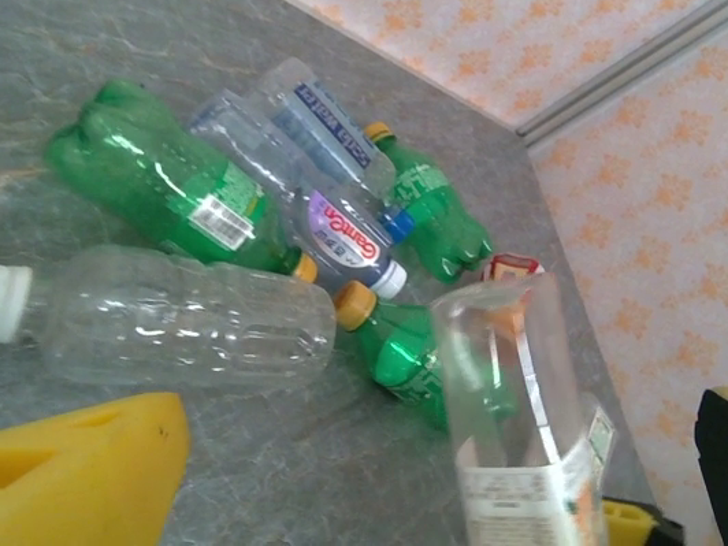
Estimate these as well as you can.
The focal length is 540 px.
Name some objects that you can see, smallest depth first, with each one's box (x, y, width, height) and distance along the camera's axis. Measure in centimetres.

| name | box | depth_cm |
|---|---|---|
| clear plastic bottle | [0, 245, 335, 144] | 22.6 |
| green plastic bottle | [45, 79, 271, 203] | 26.3 |
| green plastic bottle | [334, 282, 182, 148] | 35.8 |
| clear plastic bottle | [189, 90, 217, 210] | 36.1 |
| clear plastic bottle | [246, 57, 149, 158] | 37.9 |
| green plastic bottle | [365, 122, 128, 161] | 44.7 |

